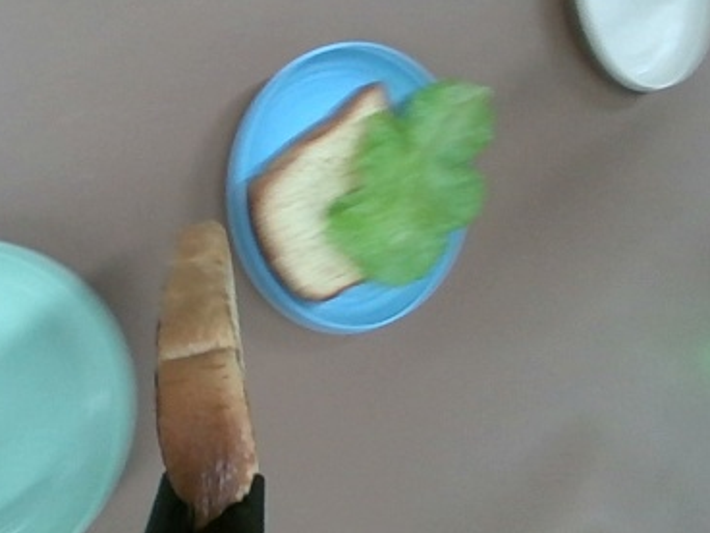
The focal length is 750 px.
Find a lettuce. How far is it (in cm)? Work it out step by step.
Pixel: (419, 190)
Edge pixels: (374, 281), (458, 81)
Apparent size = sqrt((458 - 374)^2 + (281 - 81)^2) = 217 px
True size ≈ 15.6 cm
Distance from the camera = focal length * true size / apparent size = 750 * 15.6 / 217 = 53.9 cm
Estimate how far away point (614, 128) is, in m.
0.687
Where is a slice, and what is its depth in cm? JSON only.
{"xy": [292, 196], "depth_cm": 49.8}
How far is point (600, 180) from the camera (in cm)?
68.1
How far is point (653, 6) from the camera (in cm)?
69.3
